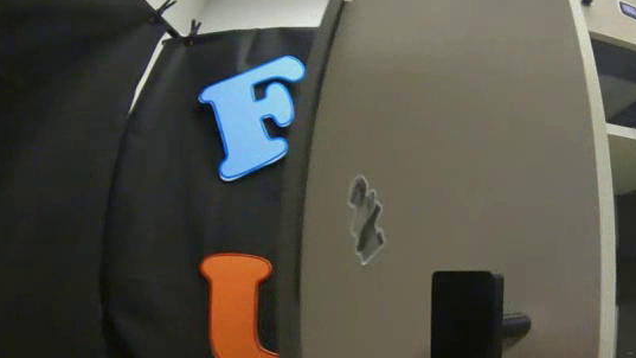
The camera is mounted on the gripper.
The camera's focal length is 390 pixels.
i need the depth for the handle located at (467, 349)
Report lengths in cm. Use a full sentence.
Along the camera's viewing axis, the handle located at (467, 349) is 10.1 cm out.
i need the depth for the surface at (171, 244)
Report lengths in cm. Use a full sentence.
Along the camera's viewing axis, the surface at (171, 244) is 80.2 cm out.
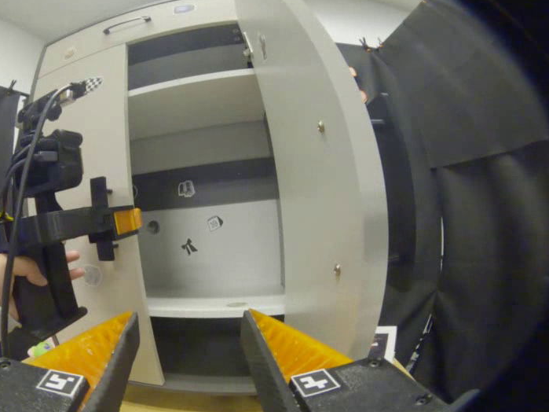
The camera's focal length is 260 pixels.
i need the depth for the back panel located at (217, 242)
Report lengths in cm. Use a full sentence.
Along the camera's viewing axis, the back panel located at (217, 242) is 54.6 cm out.
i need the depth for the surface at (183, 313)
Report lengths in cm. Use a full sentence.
Along the camera's viewing axis, the surface at (183, 313) is 31.4 cm out.
